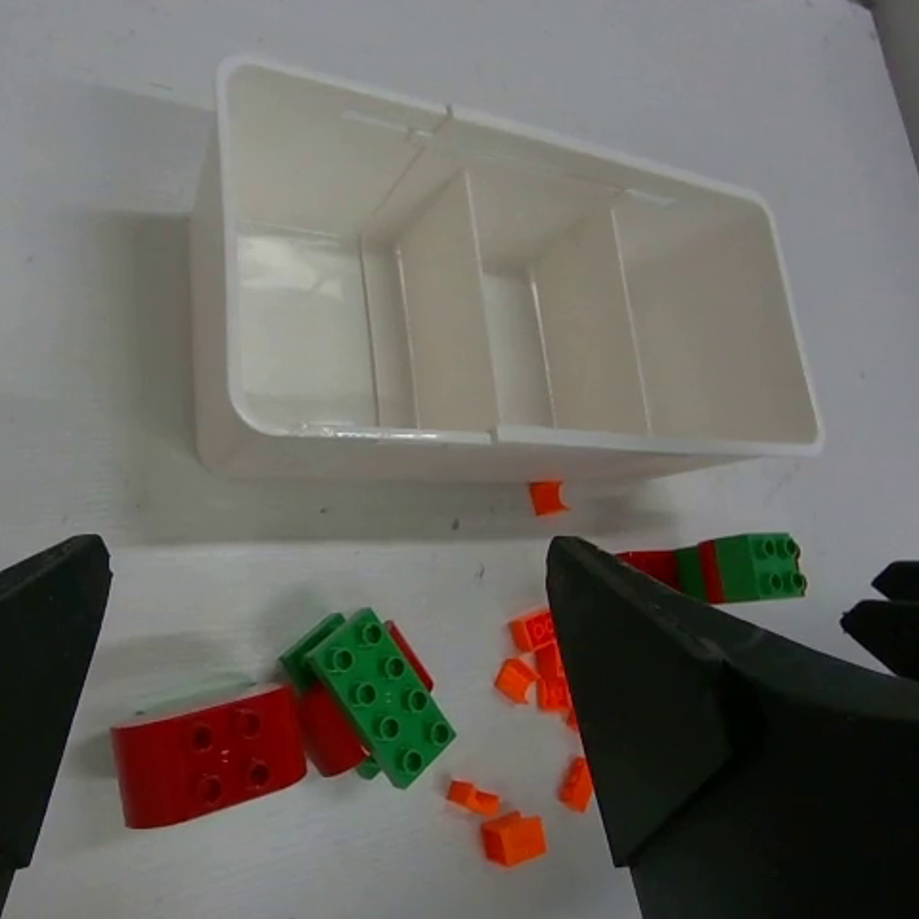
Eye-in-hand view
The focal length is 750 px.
In a photo editor, should I drag the green brick at pixel x=381, y=694 right or left to bring it horizontally closer to the curved red brick at pixel x=194, y=762?
left
To decrease the gap between the curved red brick at pixel x=194, y=762 and the green brick at pixel x=381, y=694 by moving only the curved red brick at pixel x=194, y=762, do I sweep it right or left in the image?
right
